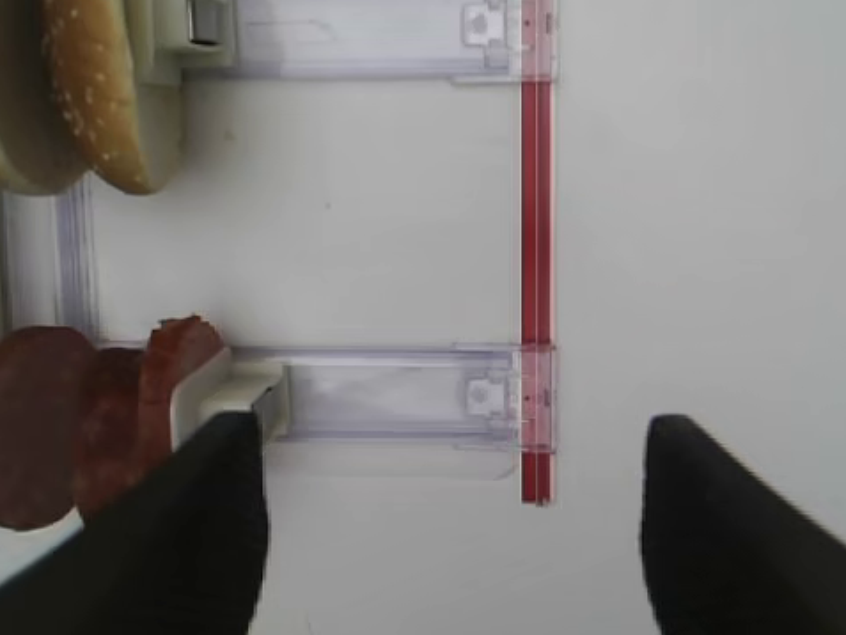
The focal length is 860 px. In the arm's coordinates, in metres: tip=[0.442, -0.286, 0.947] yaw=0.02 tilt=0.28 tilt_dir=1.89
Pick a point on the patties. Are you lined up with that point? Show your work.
Patties: at (70, 417)
Spot straight below the gripper: (494, 275)
Offset right in the image ≈ -0.127 m
Offset up in the image ≈ -0.038 m
Image right, in the arm's axes = (cos(yaw), sin(yaw)) = (cos(0.02), sin(0.02)) = (1.000, 0.020)
Image up, in the arm's axes = (-sin(yaw), cos(yaw)) = (-0.020, 1.000)
Move = offset right · image right + offset up · image up = -0.127 · (1.000, 0.020) + (-0.038) · (-0.020, 1.000) = (-0.126, -0.041) m
Target = tip + move = (0.442, -0.286) + (-0.126, -0.041) = (0.316, -0.327) m
Distance to move = √((-0.126)² + (-0.041)²) = 0.133 m
Lined up (within 0.02 m)? 0.133 ≥ 0.02, so no
